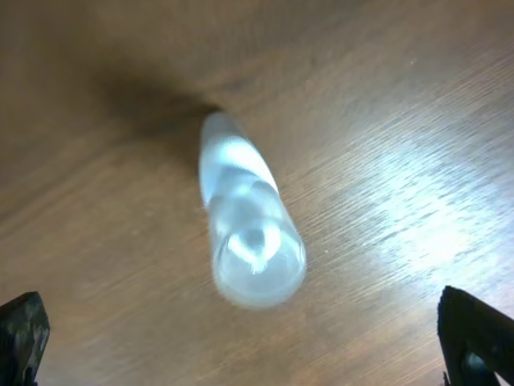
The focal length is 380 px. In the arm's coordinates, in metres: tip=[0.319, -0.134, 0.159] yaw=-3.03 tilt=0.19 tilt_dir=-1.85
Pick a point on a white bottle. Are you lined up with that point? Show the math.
White bottle: at (258, 253)
Going straight down, the gripper lands at: (221, 260)
Offset right in the image: about 0.012 m
Offset up in the image: about 0.002 m
Image right, in the arm's axes = (cos(yaw), sin(yaw)) = (cos(-3.03), sin(-3.03)) = (-0.994, -0.111)
Image up, in the arm's axes = (-sin(yaw), cos(yaw)) = (0.111, -0.994)
Move = offset right * image right + offset up * image up = 0.012 * (-0.994, -0.111) + 0.002 * (0.111, -0.994) = (-0.012, -0.003) m
New position = tip + move = (0.319, -0.134) + (-0.012, -0.003) = (0.307, -0.137) m
Length of the move = sqrt((-0.012)^2 + (-0.003)^2) = 0.012 m
Lined up (within 0.02 m)? 0.012 < 0.02, so yes
